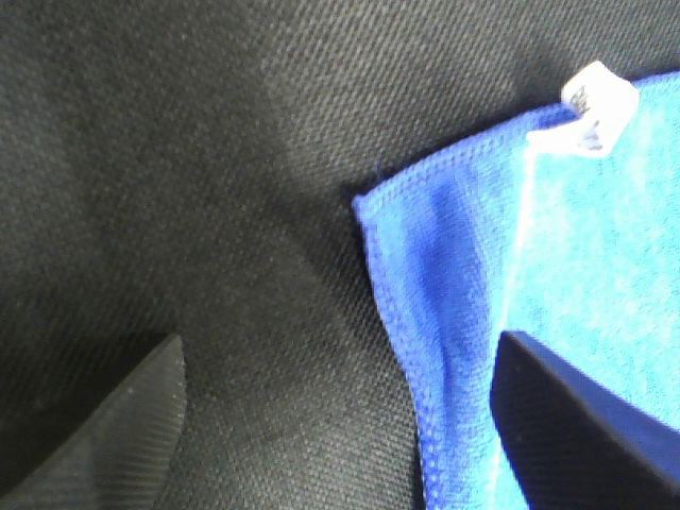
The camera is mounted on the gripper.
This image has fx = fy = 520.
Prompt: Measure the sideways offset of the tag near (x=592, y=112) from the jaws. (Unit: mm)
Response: right by 60 mm

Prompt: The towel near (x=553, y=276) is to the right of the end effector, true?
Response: yes

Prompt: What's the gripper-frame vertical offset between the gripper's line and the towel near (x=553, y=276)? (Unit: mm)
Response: up by 6 mm

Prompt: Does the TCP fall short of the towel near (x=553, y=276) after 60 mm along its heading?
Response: no

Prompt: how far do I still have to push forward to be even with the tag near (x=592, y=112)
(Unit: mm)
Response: 23 mm

